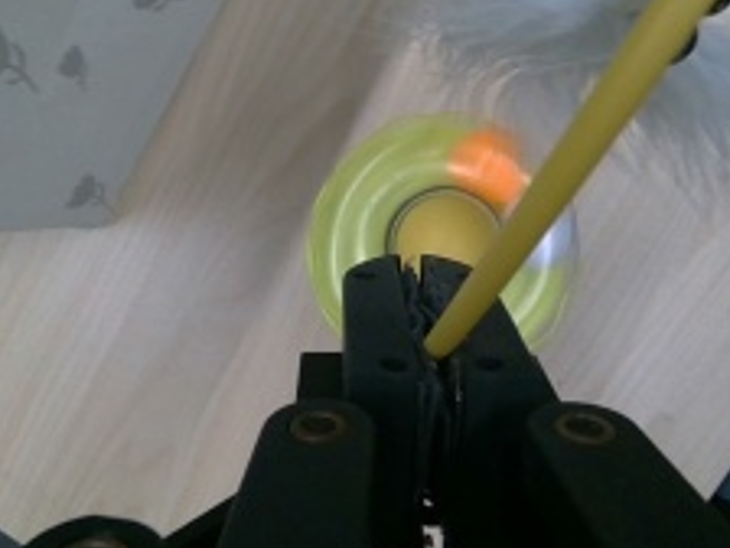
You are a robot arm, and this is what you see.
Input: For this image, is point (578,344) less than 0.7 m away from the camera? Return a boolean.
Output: True
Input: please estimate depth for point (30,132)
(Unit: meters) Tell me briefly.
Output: Somewhere near 0.255 m.
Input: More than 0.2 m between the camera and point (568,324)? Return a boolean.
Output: True
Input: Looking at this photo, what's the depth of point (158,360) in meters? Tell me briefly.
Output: Roughly 0.365 m.
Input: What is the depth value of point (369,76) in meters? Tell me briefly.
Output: About 0.334 m from the camera.
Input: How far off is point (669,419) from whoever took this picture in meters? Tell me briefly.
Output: 0.329 m.
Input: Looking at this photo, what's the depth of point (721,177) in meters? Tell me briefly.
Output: Somewhere near 0.315 m.
